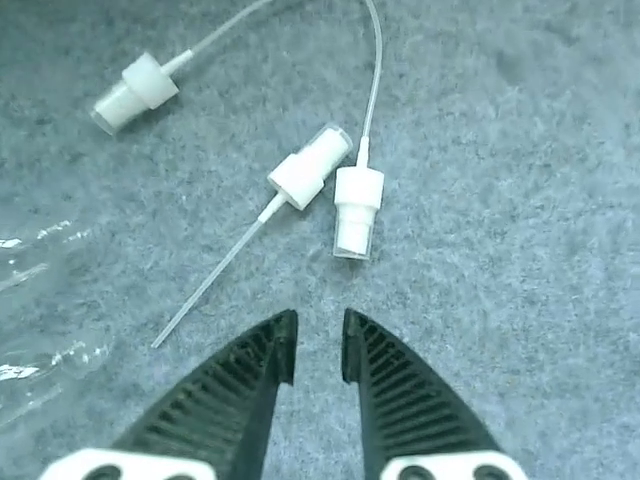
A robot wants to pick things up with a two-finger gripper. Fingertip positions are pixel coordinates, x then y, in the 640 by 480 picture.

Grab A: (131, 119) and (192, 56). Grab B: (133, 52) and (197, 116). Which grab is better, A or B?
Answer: B

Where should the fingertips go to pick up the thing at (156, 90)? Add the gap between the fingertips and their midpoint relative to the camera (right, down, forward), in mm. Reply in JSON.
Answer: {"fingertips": [[132, 52], [182, 127]], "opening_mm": 50, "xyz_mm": [-89, -77, 230]}

